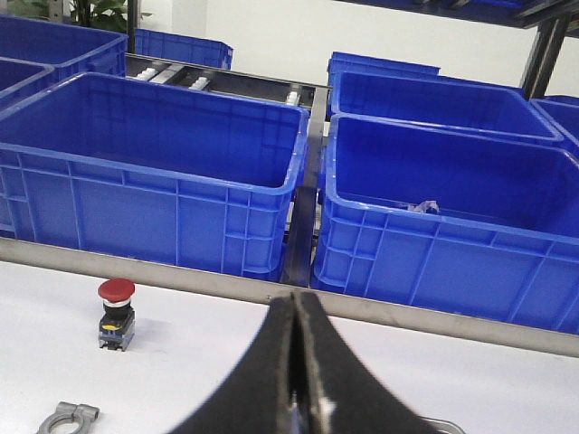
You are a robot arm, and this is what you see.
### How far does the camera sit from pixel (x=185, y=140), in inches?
33 in

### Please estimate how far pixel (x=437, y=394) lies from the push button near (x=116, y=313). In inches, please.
15 in

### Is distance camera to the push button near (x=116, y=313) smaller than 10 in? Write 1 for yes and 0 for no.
0

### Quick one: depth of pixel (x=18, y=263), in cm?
64 cm

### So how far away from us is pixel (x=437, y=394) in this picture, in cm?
52 cm

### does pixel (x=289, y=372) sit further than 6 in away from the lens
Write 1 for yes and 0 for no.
0

